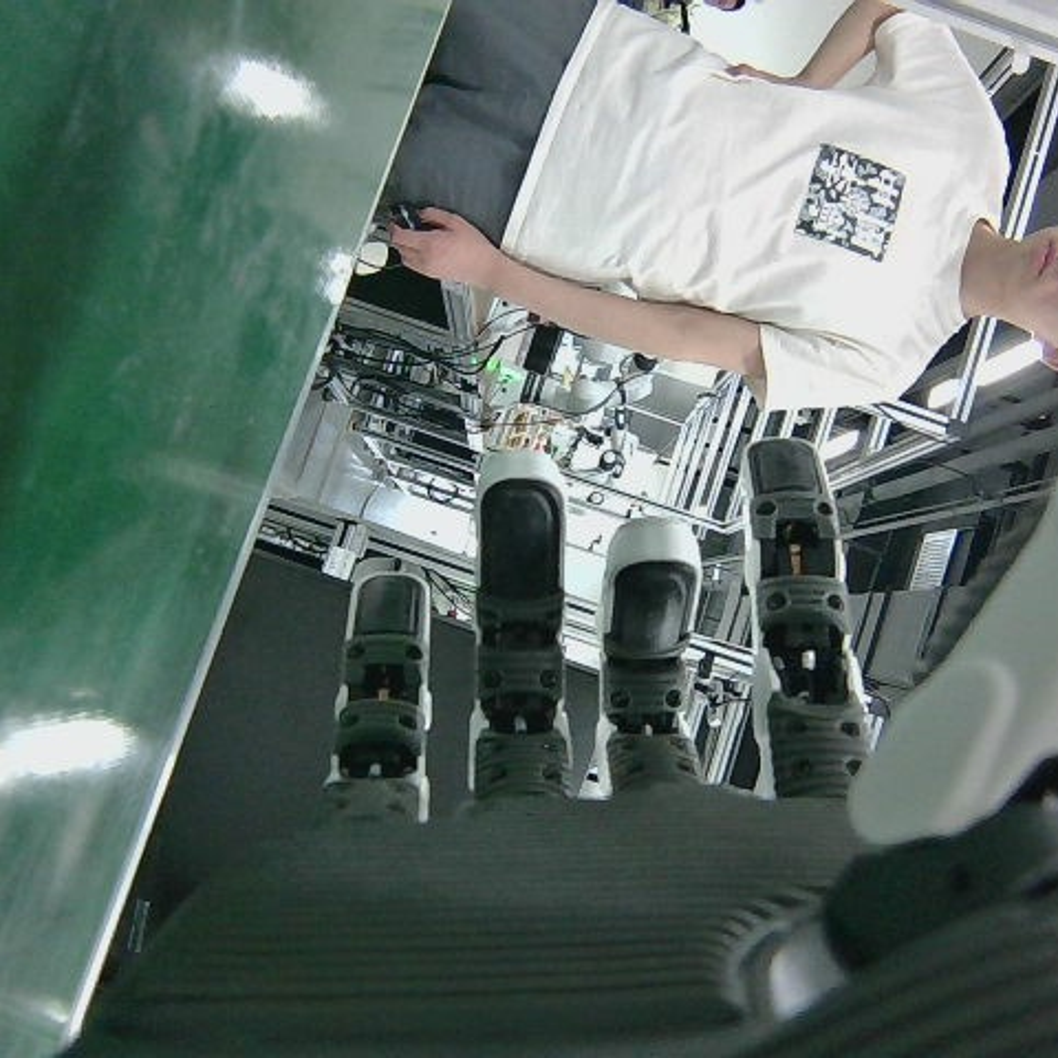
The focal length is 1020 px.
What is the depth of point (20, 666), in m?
0.142
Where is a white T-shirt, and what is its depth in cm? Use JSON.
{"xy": [810, 214], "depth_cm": 131.3}
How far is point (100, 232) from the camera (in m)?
0.122
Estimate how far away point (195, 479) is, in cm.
18.5
